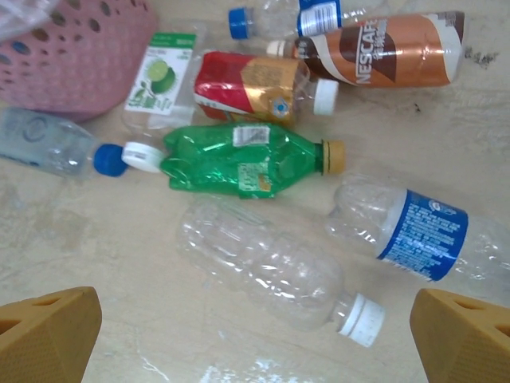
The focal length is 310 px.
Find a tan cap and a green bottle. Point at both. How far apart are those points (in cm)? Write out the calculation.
Tan cap: at (333, 148), depth ~ 26.3 cm
Green bottle: at (249, 159), depth ~ 27.7 cm
Gap across the image ~ 7.1 cm
Depth gap = 27.7 - 26.3 = 1.4 cm
Straight-line distance = sqrt(gap across the image**2 + depth gap**2) = sqrt(7.1**2 + 1.4**2) = 7.2 cm
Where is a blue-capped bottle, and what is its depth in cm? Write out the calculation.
Pixel: (46, 143)
Edges: (54, 173), (69, 121)
Apparent size = sqrt((69 - 54)**2 + (173 - 121)**2) = 54 px
Physical size ~ 5.4 cm
Distance from the camera = focal length * physical size / apparent size = 310 * 5.4 / 54 = 31.0 cm
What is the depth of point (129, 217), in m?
0.322
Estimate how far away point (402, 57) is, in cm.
24.5
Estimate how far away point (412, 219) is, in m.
0.209
